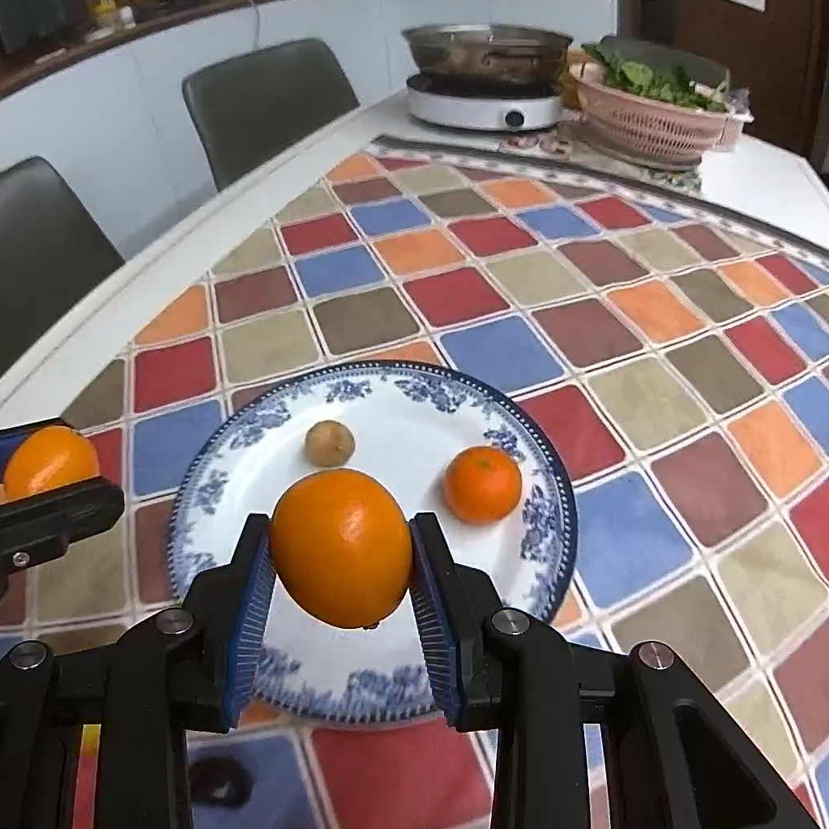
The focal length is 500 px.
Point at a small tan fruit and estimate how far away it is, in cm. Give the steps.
Position in the image: (331, 444)
Edges: (305, 444), (354, 444)
Span in pixels = 354 - 305 = 49 px
Actual span ≈ 2.8 cm
Depth = focal length · actual span / span in pixels = 500 · 2.8 / 49 = 28.6 cm
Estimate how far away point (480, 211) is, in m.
0.479
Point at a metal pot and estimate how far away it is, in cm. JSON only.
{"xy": [479, 57], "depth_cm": 54.4}
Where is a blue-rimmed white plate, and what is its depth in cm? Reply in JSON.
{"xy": [412, 415], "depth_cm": 30.4}
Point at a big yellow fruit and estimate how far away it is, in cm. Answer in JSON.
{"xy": [339, 536], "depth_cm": 10.5}
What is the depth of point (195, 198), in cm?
115.8
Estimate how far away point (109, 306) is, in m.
0.454
